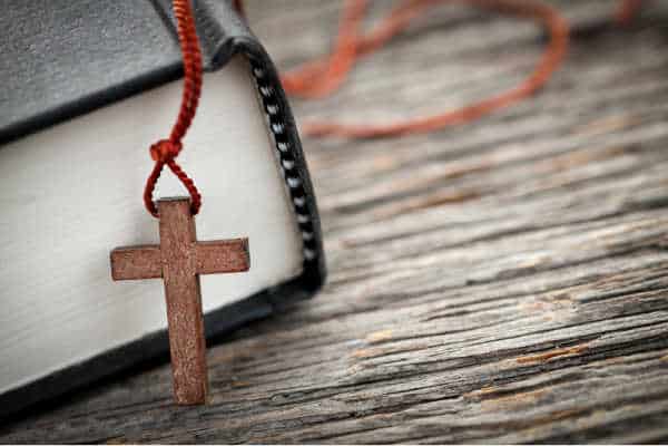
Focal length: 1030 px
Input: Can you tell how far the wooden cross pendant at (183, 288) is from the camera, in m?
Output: ~0.191 meters
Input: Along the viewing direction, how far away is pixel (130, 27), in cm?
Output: ~18.6 centimeters
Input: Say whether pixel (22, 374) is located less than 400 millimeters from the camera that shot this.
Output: yes
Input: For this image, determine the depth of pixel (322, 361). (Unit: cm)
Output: ~20.1 centimeters
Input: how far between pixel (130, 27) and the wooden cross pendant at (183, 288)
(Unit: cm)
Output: ~4.8 centimeters
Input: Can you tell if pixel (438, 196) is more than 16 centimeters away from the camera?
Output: yes
